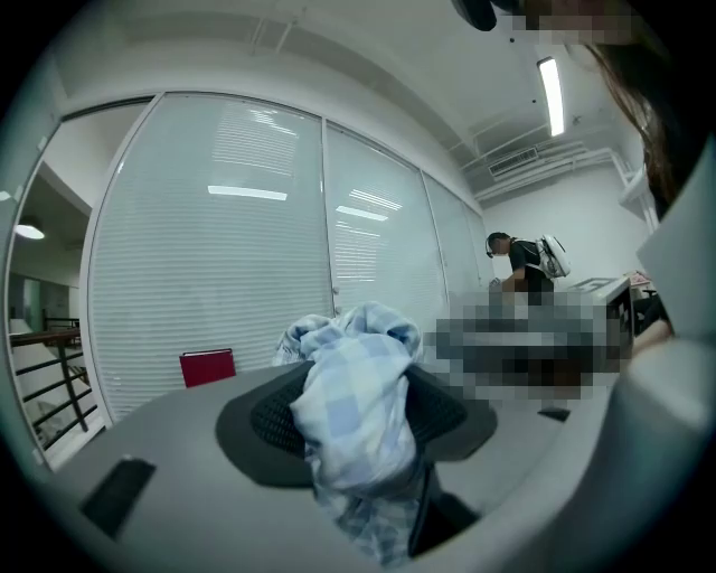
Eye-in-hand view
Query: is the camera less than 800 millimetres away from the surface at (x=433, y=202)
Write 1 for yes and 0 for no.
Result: 0
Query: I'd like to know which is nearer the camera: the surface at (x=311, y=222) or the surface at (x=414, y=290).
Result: the surface at (x=311, y=222)
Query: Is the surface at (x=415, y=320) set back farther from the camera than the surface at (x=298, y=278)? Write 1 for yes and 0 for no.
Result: 1
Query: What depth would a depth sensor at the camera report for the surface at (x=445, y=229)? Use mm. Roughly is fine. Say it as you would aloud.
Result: one thousand five hundred forty-nine millimetres
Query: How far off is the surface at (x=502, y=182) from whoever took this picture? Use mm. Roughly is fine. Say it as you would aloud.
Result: two thousand sixty-one millimetres
